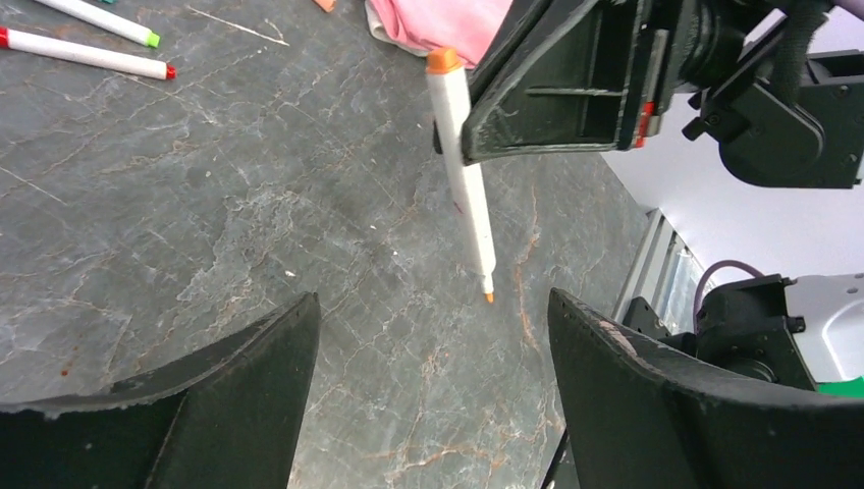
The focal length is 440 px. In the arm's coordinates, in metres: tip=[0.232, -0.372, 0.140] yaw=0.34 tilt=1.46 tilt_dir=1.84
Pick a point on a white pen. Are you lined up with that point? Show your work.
White pen: pixel (445, 70)
Spot straight below the gripper: (296, 382)
Offset right in the image ≈ -0.022 m, after correcting for the viewing angle (in raw pixels, the point is right of the landing spot)
Offset up in the image ≈ 0.064 m
Image right, in the arm's axes = (cos(yaw), sin(yaw)) = (cos(0.34), sin(0.34)) = (0.943, 0.333)
Image up, in the arm's axes = (-sin(yaw), cos(yaw)) = (-0.333, 0.943)
Move = offset right × image right + offset up × image up = -0.022 × (0.943, 0.333) + 0.064 × (-0.333, 0.943) = (-0.042, 0.053) m
Goal = tip + move = (0.232, -0.372) + (-0.042, 0.053) = (0.190, -0.319) m
Length of the move = √((-0.042)² + 0.053²) = 0.068 m
Lined up (within 0.02 m)? 0.068 ≥ 0.02, so no
